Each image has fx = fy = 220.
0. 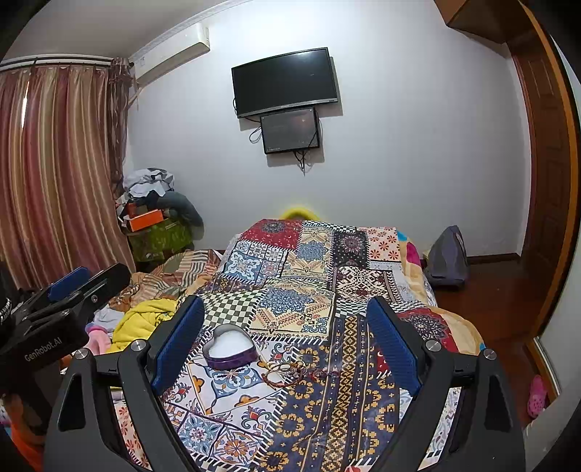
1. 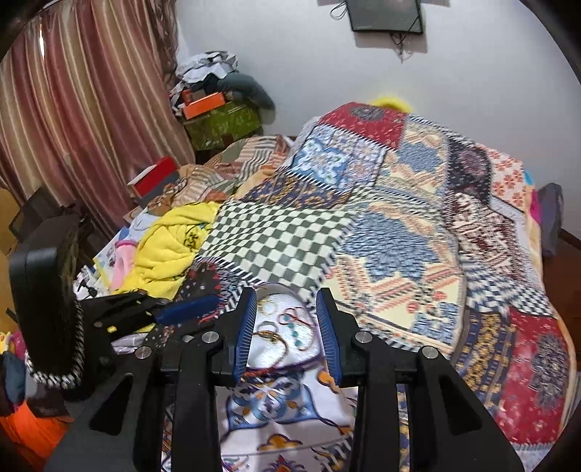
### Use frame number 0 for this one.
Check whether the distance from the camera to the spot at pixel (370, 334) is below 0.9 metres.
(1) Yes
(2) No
1

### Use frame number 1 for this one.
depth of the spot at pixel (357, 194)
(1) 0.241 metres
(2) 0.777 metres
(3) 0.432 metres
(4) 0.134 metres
3

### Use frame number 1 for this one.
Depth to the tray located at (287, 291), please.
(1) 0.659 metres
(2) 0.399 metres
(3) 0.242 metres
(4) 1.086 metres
3

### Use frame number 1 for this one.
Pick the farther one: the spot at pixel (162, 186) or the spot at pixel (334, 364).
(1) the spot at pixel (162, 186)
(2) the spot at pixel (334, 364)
1

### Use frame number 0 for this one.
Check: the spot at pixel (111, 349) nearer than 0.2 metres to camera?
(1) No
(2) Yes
1

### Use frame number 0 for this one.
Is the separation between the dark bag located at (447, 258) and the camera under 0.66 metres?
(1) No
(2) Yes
1

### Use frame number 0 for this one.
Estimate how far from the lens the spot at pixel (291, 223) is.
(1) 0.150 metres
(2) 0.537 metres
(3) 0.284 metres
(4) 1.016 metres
4

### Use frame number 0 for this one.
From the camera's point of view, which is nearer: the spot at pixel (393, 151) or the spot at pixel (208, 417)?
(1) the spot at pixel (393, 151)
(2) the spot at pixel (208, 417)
2

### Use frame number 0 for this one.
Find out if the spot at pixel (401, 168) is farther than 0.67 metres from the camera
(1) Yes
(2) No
1

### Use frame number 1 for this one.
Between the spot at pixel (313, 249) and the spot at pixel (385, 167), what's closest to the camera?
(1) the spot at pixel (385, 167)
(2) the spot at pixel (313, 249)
2

